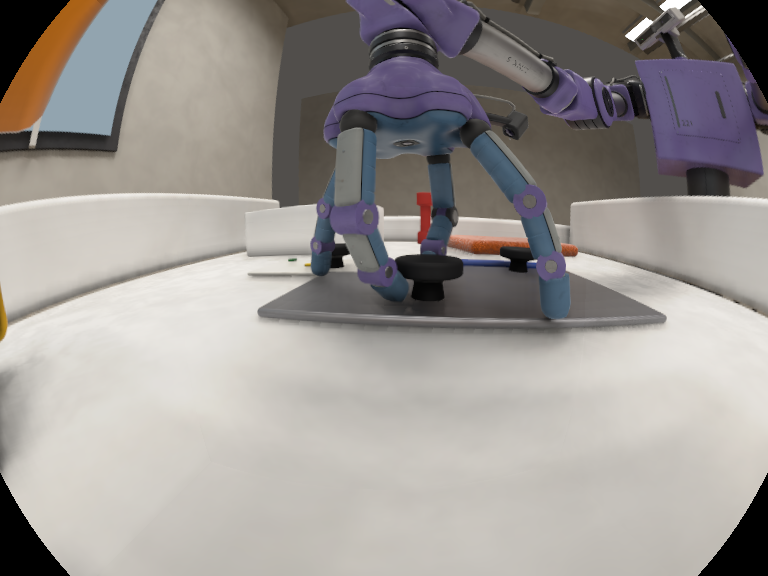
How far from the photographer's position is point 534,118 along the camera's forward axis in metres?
4.174

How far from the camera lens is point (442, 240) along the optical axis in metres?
0.232

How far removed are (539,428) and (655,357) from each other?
0.379 ft

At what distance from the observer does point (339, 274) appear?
306mm

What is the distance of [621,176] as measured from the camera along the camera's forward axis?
4.013 meters

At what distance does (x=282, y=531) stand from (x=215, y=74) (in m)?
2.719

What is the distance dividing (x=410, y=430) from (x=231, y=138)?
8.654 ft

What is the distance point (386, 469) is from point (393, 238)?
97.7 cm

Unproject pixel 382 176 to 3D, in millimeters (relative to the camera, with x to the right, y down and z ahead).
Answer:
(-32, -2362, 5091)

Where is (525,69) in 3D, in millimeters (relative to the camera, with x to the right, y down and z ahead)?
(171, -264, 196)

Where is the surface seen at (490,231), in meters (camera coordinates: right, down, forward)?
(0.419, -0.222, 0.934)

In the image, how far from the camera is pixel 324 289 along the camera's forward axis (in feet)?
0.774

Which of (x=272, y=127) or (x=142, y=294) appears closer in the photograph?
(x=142, y=294)

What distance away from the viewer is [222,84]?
145.3 cm

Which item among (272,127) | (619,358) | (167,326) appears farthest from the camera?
(272,127)

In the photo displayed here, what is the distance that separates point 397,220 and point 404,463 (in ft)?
3.196

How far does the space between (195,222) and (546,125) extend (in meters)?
6.531

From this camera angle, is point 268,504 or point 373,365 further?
point 373,365

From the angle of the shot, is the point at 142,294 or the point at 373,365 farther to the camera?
the point at 142,294

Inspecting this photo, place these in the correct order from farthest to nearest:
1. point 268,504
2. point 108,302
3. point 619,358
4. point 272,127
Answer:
point 272,127, point 108,302, point 619,358, point 268,504

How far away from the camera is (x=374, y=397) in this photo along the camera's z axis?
97 mm

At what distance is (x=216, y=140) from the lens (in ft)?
5.294

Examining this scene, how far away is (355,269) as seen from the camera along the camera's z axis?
0.338 meters
